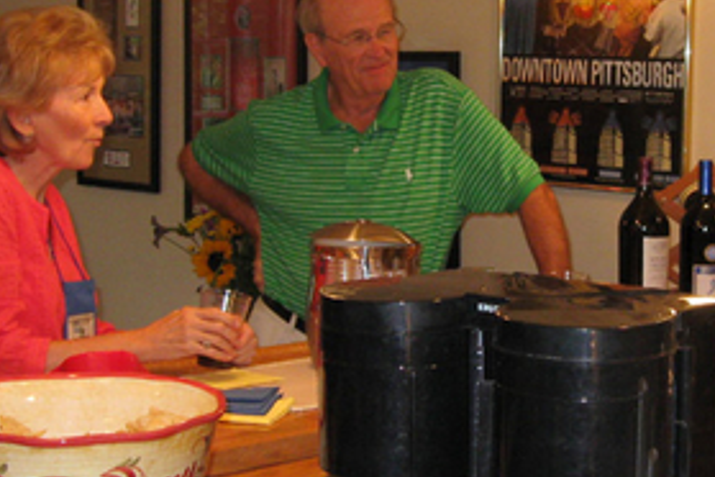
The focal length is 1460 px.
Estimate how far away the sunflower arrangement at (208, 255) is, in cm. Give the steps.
Opposite edges: (153, 216), (249, 294)
True size ≈ 31.3 cm
Apparent size = sqrt((249 - 153)^2 + (294 - 216)^2) = 124 px
Depth = focal length * true size / apparent size = 1460 * 31.3 / 124 = 368.5 cm
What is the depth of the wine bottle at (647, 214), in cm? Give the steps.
Opposite edges: (644, 157), (644, 286)
True size ≈ 32.7 cm
Apparent size = 286 - 157 = 129 px
Depth = focal length * true size / apparent size = 1460 * 32.7 / 129 = 370.1 cm
